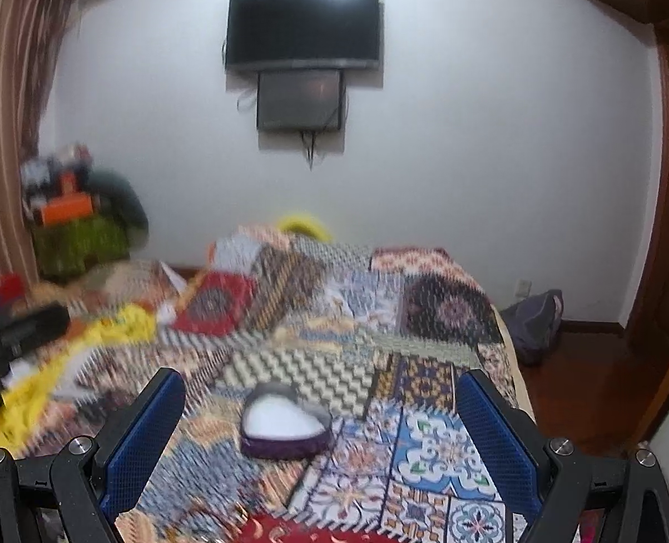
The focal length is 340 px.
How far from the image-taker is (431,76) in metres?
1.366

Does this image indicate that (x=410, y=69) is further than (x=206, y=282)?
Yes

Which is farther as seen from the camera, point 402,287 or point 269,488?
point 402,287

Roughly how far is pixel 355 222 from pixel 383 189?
0.212 m

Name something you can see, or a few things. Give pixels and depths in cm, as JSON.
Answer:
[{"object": "bag", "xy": [537, 324], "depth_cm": 139.1}, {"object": "patchwork bedspread", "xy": [417, 469], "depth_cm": 30.5}]

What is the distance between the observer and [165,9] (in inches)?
51.67

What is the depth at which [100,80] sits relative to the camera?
4.795 ft

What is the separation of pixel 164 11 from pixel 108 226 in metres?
1.255

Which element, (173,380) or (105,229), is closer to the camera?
(173,380)

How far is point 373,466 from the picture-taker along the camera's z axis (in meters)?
0.305

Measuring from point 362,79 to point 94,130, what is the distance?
156.8 centimetres

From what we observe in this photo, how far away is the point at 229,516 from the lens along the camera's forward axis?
9.14 inches

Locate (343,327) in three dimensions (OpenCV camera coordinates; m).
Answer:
(0.019, 0.112, 0.679)

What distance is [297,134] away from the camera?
1.525m

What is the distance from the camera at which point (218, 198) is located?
5.457 feet

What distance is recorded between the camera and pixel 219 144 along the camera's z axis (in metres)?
1.566

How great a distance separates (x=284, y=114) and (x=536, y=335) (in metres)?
1.532

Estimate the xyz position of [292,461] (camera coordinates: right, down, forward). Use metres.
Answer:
(-0.041, 0.191, 0.307)
